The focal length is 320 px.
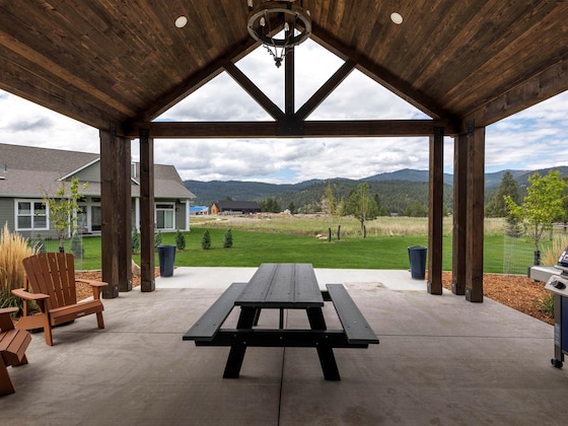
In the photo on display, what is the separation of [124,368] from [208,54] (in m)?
4.22

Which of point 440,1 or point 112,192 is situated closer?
point 440,1

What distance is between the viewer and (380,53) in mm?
4616

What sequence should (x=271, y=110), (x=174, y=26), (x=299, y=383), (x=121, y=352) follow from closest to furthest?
1. (x=299, y=383)
2. (x=121, y=352)
3. (x=174, y=26)
4. (x=271, y=110)

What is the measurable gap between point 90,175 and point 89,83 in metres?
11.4

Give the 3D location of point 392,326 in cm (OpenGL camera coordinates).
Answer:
(128, -135, -384)

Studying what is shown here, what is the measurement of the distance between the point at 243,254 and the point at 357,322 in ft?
29.4

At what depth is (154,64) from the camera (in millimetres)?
4362

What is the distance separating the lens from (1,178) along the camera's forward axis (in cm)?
1215

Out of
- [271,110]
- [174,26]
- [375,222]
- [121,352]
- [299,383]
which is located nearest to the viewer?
[299,383]

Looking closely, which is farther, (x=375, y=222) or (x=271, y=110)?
(x=375, y=222)

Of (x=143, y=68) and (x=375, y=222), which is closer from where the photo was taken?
(x=143, y=68)

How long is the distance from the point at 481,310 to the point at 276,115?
4.12 m

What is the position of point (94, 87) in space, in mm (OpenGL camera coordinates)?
(-2413, 1597, -4154)

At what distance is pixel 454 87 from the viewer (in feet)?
14.5

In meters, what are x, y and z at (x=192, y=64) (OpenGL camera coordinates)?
(-1.36, 2.20, -4.82)

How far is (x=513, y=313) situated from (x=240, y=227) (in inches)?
422

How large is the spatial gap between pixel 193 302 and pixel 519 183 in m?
8.90

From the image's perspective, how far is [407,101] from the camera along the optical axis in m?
5.29

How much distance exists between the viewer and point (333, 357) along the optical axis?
2.57m

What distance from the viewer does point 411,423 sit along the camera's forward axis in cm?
204

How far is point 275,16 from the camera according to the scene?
15.6ft

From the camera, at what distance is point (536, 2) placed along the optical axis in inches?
105
